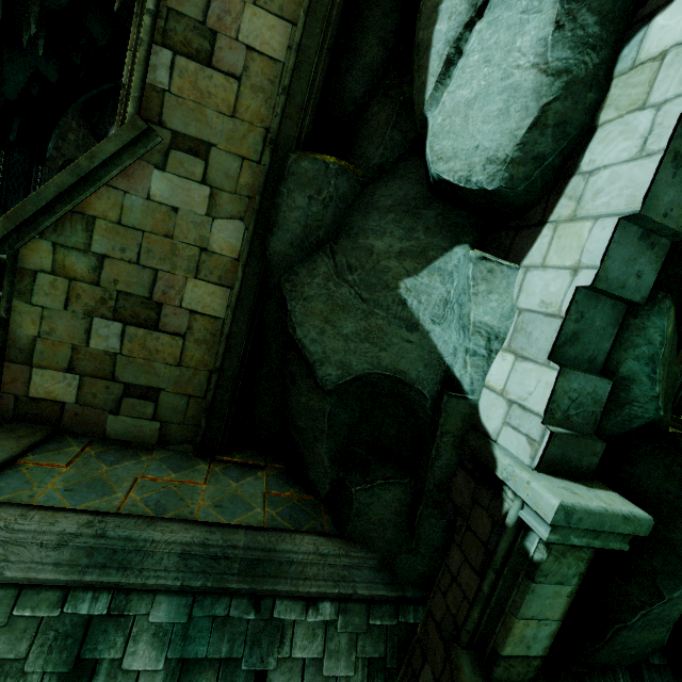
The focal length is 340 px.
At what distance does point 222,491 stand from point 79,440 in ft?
6.81

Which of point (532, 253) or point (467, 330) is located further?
point (467, 330)

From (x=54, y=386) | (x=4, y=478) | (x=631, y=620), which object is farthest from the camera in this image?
(x=54, y=386)

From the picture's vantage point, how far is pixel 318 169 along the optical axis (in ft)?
13.9

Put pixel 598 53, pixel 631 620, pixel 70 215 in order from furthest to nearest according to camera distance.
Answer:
pixel 70 215
pixel 631 620
pixel 598 53

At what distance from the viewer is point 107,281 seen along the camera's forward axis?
4.34 metres

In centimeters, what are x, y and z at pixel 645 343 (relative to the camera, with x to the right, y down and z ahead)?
(274, 2, 307)

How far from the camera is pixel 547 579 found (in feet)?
8.67

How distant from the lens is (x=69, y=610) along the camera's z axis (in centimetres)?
309

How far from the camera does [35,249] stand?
13.5 feet

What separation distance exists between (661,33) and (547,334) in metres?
2.39

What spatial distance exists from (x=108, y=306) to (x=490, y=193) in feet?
15.4

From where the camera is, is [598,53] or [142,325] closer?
[598,53]

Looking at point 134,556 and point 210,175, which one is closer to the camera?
point 134,556

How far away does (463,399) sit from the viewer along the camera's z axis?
11.7 ft

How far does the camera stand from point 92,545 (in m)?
3.32

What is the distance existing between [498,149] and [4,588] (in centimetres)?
597

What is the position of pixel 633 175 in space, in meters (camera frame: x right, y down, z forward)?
(2.17, -1.23, 2.53)

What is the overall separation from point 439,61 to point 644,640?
630 cm

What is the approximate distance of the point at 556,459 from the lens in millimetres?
2742

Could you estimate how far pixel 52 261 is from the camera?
4.16 metres

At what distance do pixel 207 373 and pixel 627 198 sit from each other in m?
4.89

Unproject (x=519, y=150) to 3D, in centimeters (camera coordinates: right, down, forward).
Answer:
(163, -174, 311)
